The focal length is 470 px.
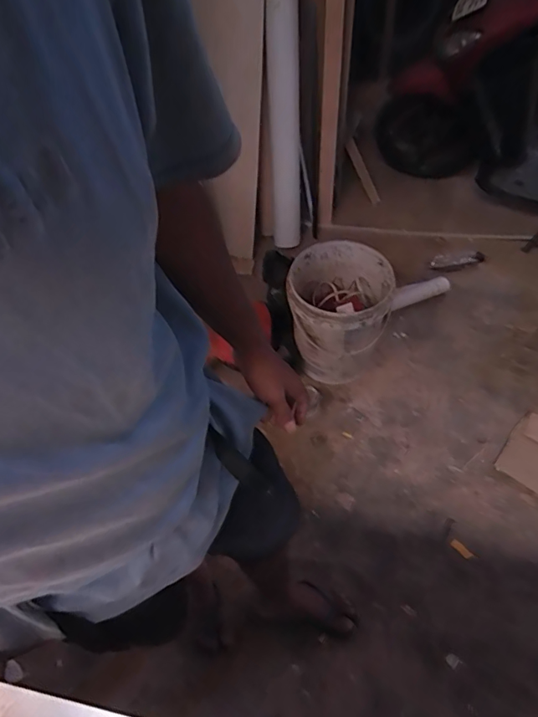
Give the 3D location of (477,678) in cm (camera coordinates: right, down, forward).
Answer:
(49.1, 75.4, 102.7)

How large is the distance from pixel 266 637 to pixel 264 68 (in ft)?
5.830

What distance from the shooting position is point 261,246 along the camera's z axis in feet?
6.403

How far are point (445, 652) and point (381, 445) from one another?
1.853ft

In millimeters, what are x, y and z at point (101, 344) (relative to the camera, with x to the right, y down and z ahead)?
(-86, -6, 245)

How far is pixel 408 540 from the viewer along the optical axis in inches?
48.50

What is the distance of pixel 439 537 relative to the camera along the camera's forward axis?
1.239m

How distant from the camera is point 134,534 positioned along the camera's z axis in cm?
35.9

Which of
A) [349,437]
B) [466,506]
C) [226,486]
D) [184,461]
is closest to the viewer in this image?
[184,461]

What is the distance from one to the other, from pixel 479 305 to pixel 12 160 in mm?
1730

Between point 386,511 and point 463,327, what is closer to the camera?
point 386,511

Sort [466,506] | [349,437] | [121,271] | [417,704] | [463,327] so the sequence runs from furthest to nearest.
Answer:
[463,327] > [349,437] > [466,506] > [417,704] > [121,271]

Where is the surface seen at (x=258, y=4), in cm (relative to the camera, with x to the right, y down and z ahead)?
(-3.1, -113.3, 159.1)

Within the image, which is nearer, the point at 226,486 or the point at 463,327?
the point at 226,486

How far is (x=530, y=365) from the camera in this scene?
1.549 meters

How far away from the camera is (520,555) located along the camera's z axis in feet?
3.862

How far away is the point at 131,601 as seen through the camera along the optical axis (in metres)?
0.504

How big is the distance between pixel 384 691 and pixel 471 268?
1.472 m

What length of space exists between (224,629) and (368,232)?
5.020 ft

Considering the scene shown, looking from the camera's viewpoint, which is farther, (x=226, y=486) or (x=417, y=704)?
(x=417, y=704)

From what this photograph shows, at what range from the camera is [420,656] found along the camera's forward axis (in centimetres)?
107.2

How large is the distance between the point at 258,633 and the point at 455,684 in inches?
19.01
